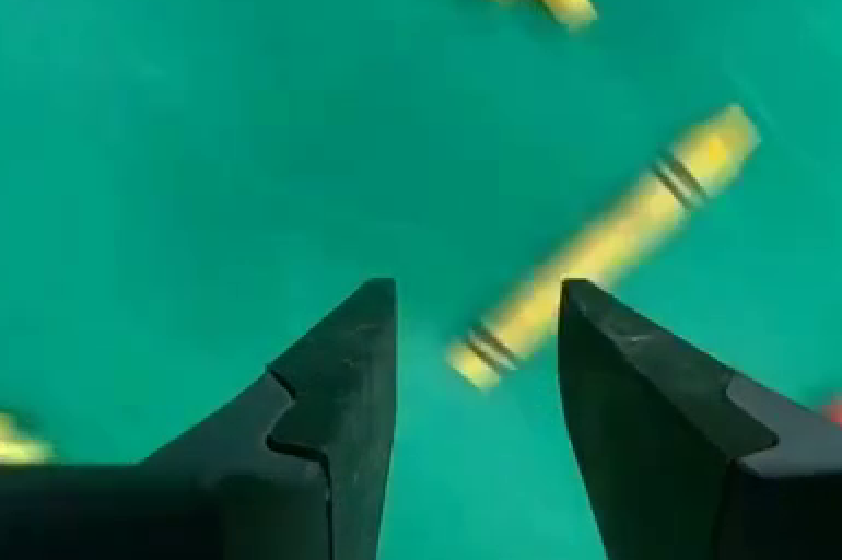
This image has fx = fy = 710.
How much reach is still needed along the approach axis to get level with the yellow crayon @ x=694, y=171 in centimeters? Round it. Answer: 7 centimetres
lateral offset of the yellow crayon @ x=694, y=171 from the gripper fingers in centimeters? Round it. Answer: 6 centimetres to the right
